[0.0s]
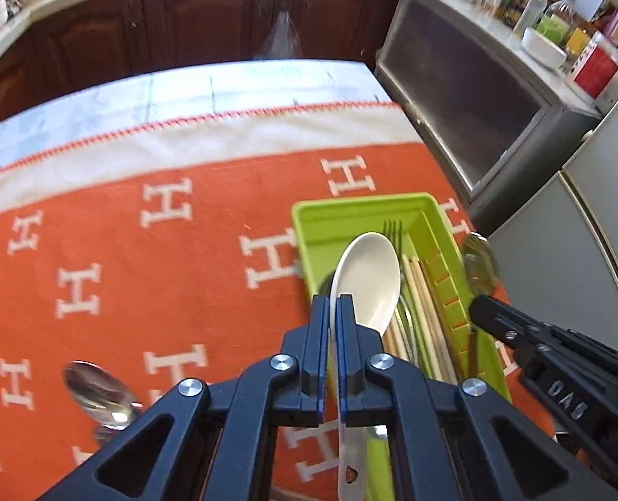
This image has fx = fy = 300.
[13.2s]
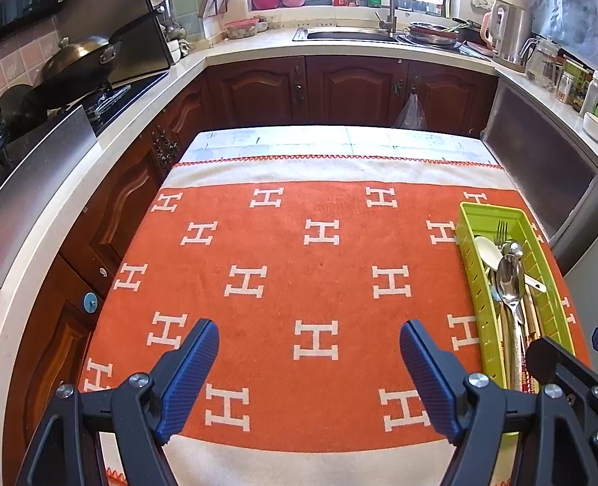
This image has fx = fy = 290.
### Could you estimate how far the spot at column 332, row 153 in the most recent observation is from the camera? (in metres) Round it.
About 0.50 m from the camera.

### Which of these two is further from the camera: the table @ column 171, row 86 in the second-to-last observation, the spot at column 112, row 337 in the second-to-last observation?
That's the table @ column 171, row 86 in the second-to-last observation.

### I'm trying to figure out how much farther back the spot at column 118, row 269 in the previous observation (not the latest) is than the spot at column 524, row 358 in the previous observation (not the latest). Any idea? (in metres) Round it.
0.09 m.

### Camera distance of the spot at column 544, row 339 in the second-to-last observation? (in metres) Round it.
Estimated at 0.11 m.

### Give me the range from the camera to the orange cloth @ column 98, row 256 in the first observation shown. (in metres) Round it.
The depth is 0.21 m.

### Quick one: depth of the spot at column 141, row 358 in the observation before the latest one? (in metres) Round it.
Depth: 0.18 m.

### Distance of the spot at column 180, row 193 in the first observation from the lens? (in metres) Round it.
I'd say 0.25 m.

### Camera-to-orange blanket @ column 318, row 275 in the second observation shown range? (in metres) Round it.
Estimated at 0.34 m.

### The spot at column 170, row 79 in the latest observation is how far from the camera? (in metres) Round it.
Roughly 0.66 m from the viewpoint.

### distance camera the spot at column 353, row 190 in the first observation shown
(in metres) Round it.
Around 0.28 m.

